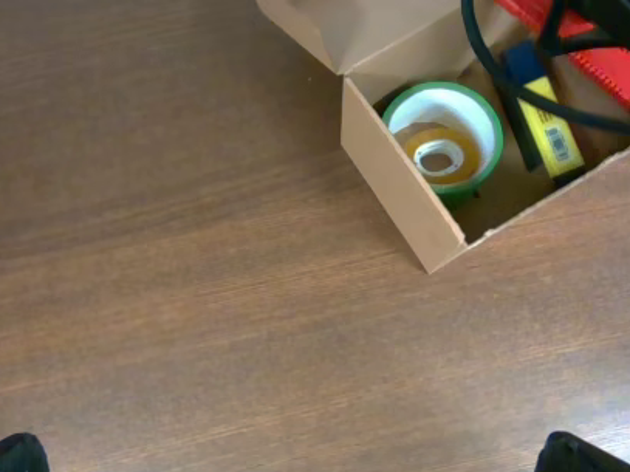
Q: Suppose the image is mirrored top-to-bottom; is the small yellow tape roll at <445, 141> then positioned lower in it than the lid at <345, 30>?
A: no
Q: With y pointing up, when moving the mouse from the small yellow tape roll at <445, 141> to the lid at <345, 30>, is the vertical offset negative or positive?
A: positive
Q: To look directly at the small yellow tape roll at <445, 141>, should a person facing the camera head-on turn right or left?
A: left
Q: If the lid at <345, 30> got shoved away from the small yellow tape roll at <445, 141>, would it move to the right from the camera's view?
A: no
